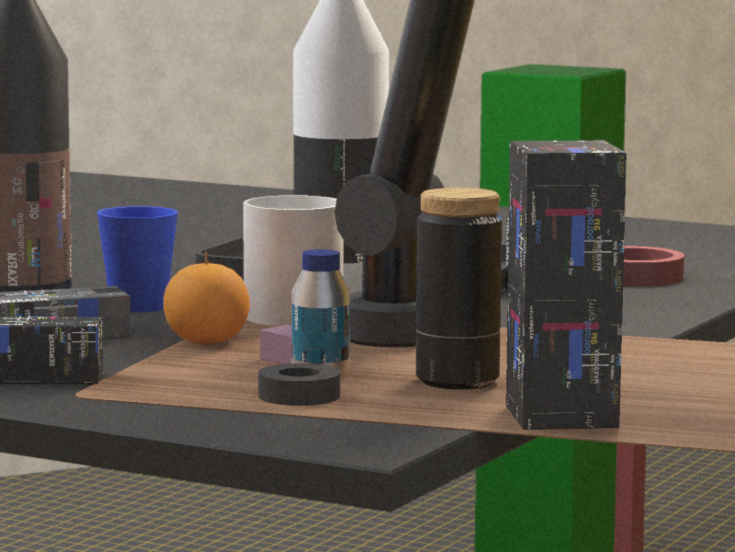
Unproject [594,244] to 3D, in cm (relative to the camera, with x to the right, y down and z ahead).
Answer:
(16.2, -2.3, 168.1)

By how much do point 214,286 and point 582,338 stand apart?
0.392 metres

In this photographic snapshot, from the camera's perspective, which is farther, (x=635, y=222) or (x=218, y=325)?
(x=635, y=222)

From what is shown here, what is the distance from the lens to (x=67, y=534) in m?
4.473

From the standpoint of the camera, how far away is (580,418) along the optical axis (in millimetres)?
1702

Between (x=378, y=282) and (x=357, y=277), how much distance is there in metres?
0.180

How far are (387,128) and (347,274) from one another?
23.9cm

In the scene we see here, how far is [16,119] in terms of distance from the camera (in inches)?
79.44

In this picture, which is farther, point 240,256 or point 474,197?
point 240,256

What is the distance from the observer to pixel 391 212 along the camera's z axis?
77.12 inches

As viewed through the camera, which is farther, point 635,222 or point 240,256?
point 635,222

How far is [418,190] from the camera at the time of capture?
1.978m

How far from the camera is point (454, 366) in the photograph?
1819 millimetres

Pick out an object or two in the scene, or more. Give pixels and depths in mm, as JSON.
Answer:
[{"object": "bottle", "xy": [321, 313], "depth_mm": 1843}, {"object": "box", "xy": [565, 283], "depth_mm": 1683}]

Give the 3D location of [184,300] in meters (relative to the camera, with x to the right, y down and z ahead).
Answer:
(-0.153, 0.020, 1.962)

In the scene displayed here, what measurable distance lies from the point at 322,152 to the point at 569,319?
519 millimetres

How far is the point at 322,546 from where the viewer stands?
4.406 metres

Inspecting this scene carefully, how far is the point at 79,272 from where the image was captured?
2341 millimetres
